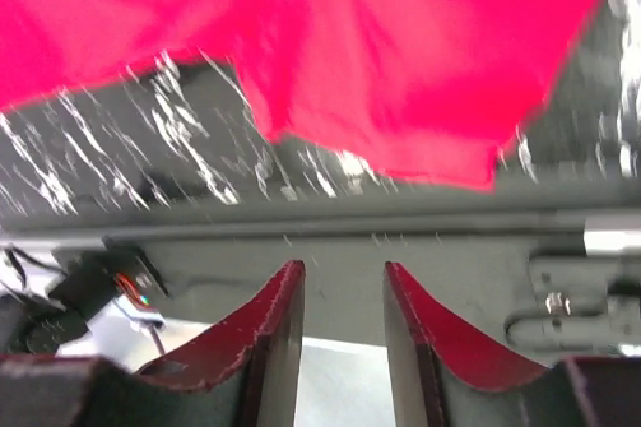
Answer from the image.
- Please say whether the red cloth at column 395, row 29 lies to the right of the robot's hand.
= Yes.
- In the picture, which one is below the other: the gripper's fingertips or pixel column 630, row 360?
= Pixel column 630, row 360.
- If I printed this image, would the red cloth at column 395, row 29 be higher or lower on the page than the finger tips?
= Higher.
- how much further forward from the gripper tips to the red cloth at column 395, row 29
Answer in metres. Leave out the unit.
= 0.155
